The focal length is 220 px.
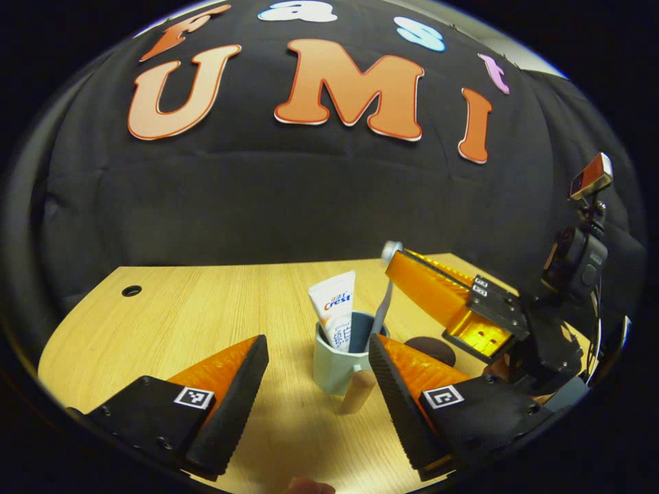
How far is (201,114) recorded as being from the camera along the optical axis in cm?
36.1

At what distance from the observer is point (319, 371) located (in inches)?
9.17

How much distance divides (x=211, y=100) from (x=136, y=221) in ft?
1.375

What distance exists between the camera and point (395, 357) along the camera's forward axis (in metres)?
0.112

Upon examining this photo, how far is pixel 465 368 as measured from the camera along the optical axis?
0.266 m

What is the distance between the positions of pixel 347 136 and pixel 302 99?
6.02 inches

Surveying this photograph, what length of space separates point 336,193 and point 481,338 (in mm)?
477

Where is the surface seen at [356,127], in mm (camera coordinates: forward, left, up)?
(463, -70, 333)

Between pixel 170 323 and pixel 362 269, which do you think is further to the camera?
pixel 362 269

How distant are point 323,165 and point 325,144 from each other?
0.200 ft

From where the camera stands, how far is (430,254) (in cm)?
71.7

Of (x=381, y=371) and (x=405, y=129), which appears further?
(x=405, y=129)

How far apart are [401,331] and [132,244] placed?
755mm

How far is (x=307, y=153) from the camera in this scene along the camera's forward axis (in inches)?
18.70

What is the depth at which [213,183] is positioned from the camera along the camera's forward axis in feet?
1.500

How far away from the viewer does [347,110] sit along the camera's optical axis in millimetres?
432

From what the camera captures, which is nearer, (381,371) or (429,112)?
(381,371)

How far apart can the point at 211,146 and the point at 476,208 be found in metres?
0.875

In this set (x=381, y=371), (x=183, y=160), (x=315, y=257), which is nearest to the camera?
(x=381, y=371)

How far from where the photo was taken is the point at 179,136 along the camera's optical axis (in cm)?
37.3

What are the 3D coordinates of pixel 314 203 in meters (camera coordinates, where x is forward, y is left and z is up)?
(0.542, 0.038, 0.125)

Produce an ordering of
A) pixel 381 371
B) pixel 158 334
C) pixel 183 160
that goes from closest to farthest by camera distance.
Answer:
pixel 381 371 → pixel 158 334 → pixel 183 160

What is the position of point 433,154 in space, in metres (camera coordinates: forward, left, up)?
(0.533, -0.304, 0.305)
